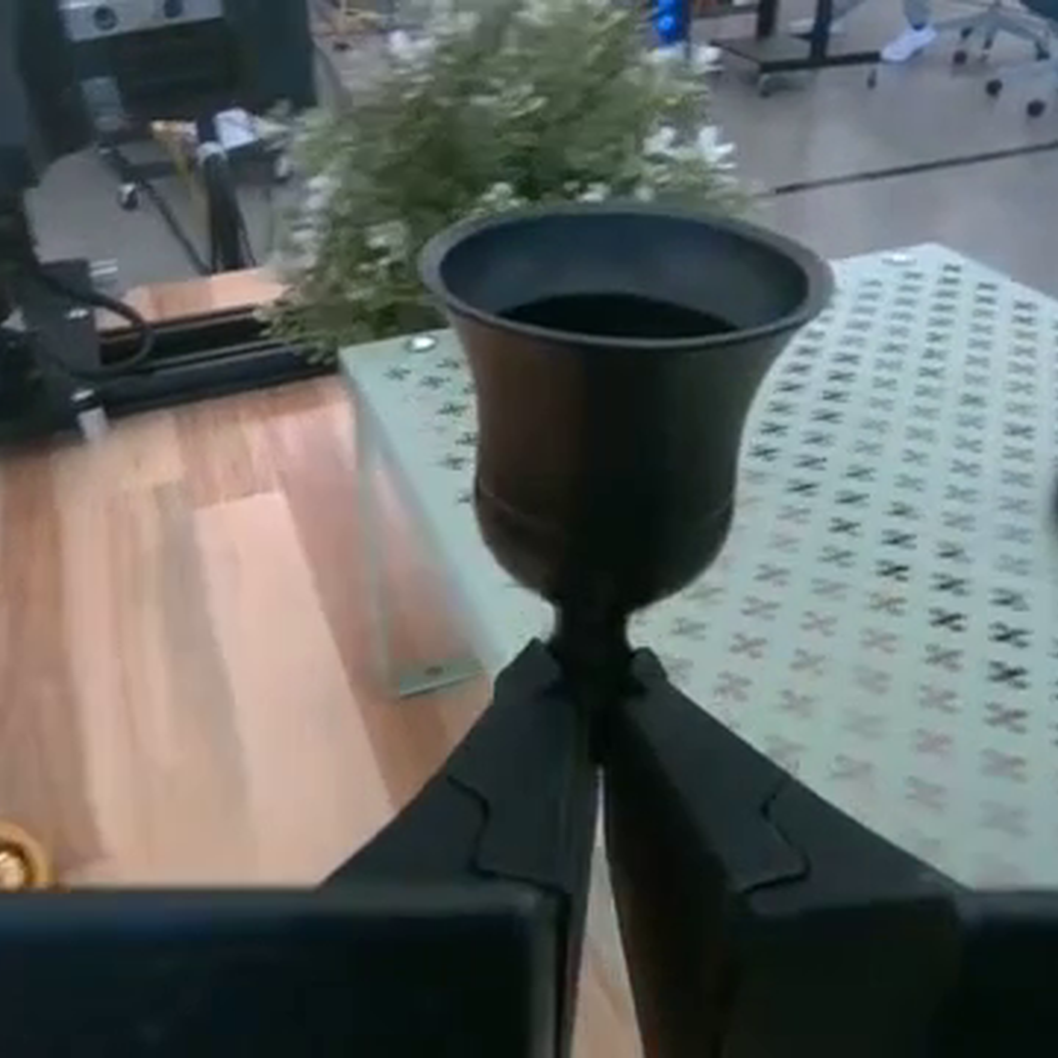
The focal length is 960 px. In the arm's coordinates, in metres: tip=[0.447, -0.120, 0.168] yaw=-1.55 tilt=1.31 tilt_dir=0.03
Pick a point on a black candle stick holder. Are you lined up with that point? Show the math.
Black candle stick holder: at (624, 383)
Going straight down, the gripper lands at: (586, 695)
Error right in the image: about 0.002 m
Error up in the image: about -0.005 m (measured in the arm's xy plane; from this camera angle, the point appears above the landing spot)
Image right, in the arm's axes = (cos(yaw), sin(yaw)) = (cos(-1.55), sin(-1.55)) = (0.021, -1.000)
Image up, in the arm's axes = (-sin(yaw), cos(yaw)) = (1.000, 0.021)
Move = error right * image right + error up * image up = 0.002 * (0.021, -1.000) + (-0.005) * (1.000, 0.021) = (-0.005, -0.002) m
Target = tip + move = (0.447, -0.120) + (-0.005, -0.002) = (0.442, -0.122) m
Distance to move = sqrt((-0.005)^2 + (-0.002)^2) = 0.005 m
Lined up (within 0.02 m)? 0.005 < 0.02, so yes
